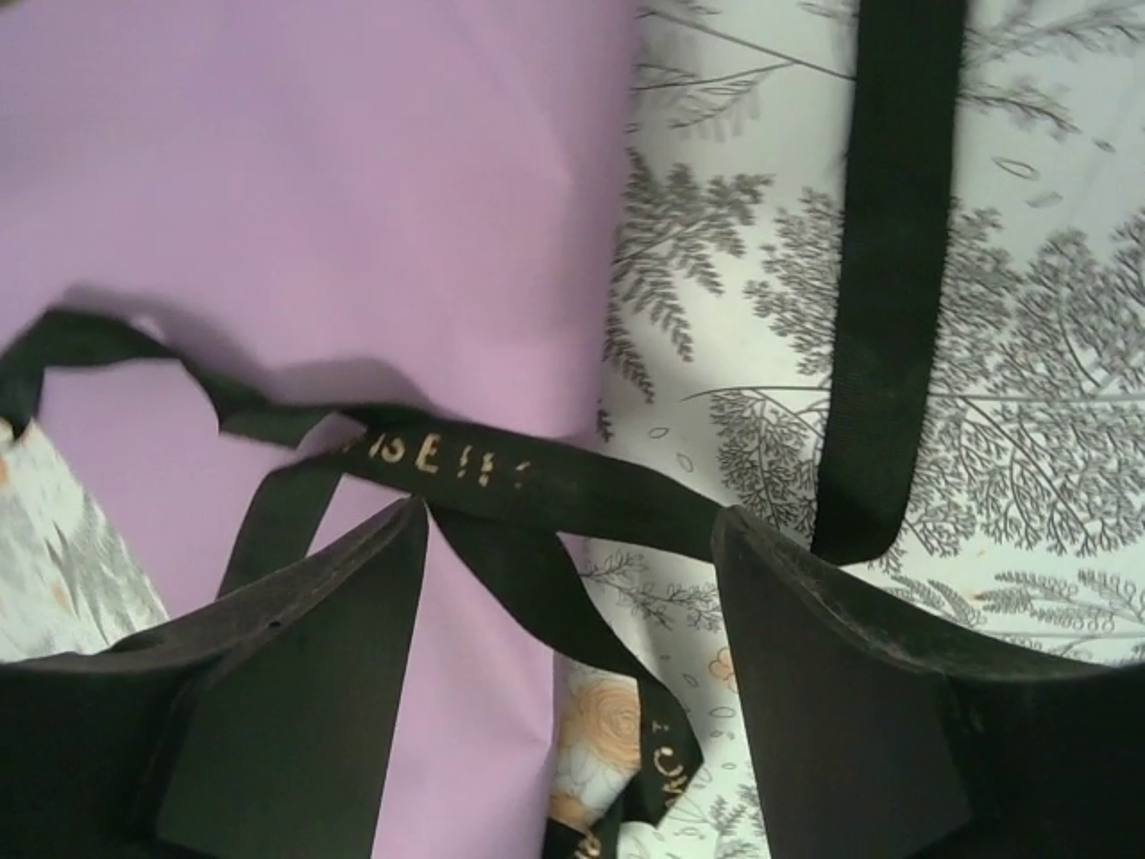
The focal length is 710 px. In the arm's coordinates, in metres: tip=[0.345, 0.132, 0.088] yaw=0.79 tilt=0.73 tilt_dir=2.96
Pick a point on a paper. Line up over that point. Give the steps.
Paper: at (322, 161)
Where the gripper would land: (682, 428)
Error right in the image ≈ -0.098 m
Error up in the image ≈ 0.078 m
Image right, in the arm's axes = (cos(yaw), sin(yaw)) = (cos(0.79), sin(0.79)) = (0.704, 0.710)
Image up, in the arm's axes = (-sin(yaw), cos(yaw)) = (-0.710, 0.704)
Move = error right * image right + error up * image up = -0.098 * (0.704, 0.710) + 0.078 * (-0.710, 0.704) = (-0.124, -0.015) m
Target = tip + move = (0.345, 0.132) + (-0.124, -0.015) = (0.221, 0.117) m
Distance to move = sqrt((-0.124)^2 + (-0.015)^2) = 0.125 m
Lined up to begin with (within 0.02 m)? 0.125 >= 0.02, so no
